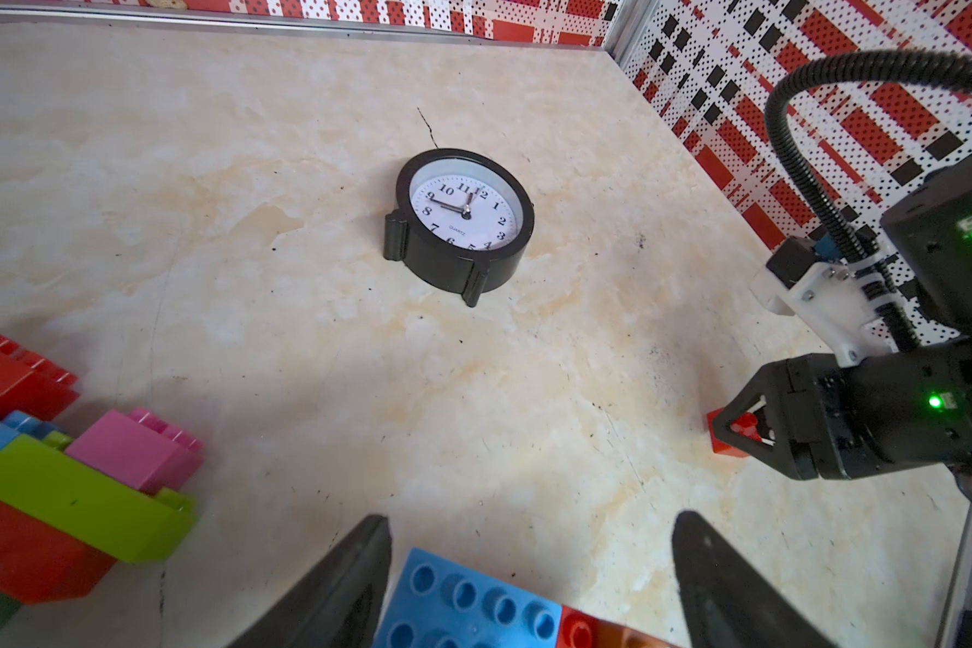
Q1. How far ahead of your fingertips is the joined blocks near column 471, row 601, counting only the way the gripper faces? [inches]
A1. 0.6 in.

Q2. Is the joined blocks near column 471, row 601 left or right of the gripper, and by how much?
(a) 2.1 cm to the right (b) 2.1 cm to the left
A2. (b) 2.1 cm to the left

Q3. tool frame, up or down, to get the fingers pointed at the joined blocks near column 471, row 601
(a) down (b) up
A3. (a) down

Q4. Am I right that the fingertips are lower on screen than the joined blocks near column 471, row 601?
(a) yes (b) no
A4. (b) no

